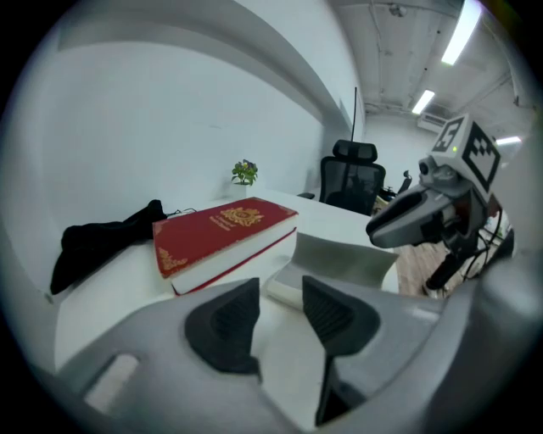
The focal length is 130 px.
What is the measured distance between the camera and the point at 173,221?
0.688ft

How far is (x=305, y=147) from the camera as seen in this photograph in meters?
0.90

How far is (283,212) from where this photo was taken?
0.28 m

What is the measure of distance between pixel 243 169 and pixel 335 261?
1.327ft

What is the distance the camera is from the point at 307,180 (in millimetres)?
1088

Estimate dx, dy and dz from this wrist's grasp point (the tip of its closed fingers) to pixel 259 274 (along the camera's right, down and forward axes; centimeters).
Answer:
(-3.3, 3.5, 7.3)

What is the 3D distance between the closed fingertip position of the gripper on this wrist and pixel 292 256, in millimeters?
109

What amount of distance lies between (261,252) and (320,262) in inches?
4.09

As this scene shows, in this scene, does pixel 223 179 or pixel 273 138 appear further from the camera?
pixel 273 138

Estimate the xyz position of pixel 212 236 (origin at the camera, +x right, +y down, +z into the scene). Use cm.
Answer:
(-9.5, 3.2, 18.0)

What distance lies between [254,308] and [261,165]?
62.7 cm

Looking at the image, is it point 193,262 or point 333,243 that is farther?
point 333,243

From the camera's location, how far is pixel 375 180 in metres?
0.80

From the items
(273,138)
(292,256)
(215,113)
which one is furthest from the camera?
(273,138)

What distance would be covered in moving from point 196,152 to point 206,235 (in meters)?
0.34

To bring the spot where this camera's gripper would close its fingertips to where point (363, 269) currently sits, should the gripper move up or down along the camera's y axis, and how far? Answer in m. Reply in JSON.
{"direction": "down", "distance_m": 0.029}

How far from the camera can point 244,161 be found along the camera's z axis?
1.436 ft

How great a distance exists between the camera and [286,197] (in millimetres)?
560

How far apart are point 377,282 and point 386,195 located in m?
1.19

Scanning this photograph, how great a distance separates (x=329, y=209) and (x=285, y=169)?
0.45 metres

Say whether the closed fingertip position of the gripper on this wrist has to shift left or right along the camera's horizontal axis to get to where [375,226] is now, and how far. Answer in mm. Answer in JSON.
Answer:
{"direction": "right", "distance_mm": 133}

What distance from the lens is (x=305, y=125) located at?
80.6cm

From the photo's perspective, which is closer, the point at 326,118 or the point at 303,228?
the point at 303,228

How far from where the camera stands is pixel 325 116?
1.01m

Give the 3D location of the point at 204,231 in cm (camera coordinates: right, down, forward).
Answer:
(-11.6, 2.6, 19.2)

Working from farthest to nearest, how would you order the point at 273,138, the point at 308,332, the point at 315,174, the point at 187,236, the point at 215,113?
the point at 315,174 → the point at 273,138 → the point at 215,113 → the point at 187,236 → the point at 308,332

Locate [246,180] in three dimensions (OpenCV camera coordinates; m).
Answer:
(-0.111, -0.135, 0.465)
